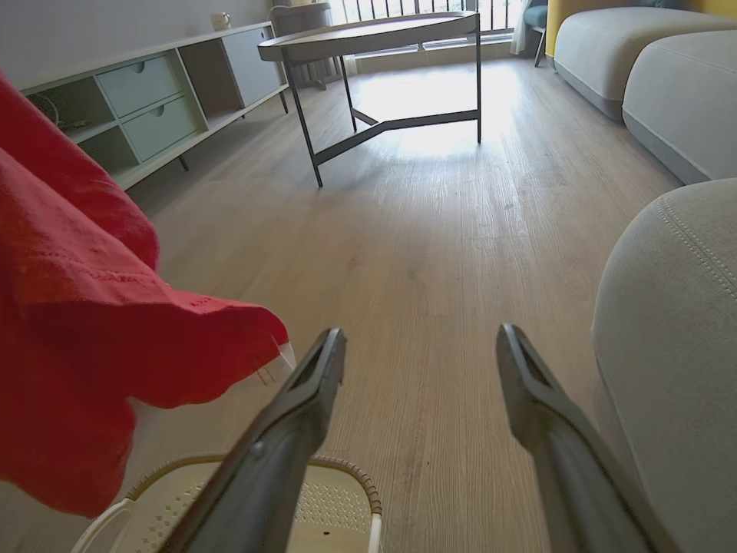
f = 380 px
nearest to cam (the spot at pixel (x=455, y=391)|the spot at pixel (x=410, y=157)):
spot at pixel (x=455, y=391)
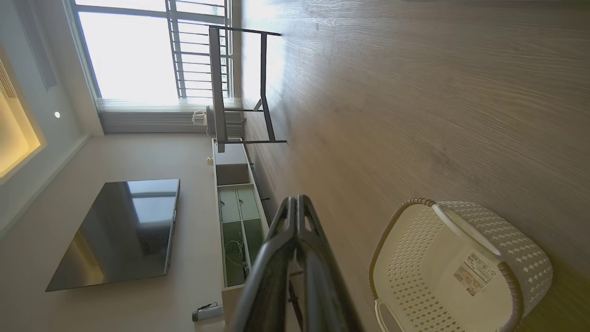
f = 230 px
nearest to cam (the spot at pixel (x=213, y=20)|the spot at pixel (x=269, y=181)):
spot at pixel (x=269, y=181)
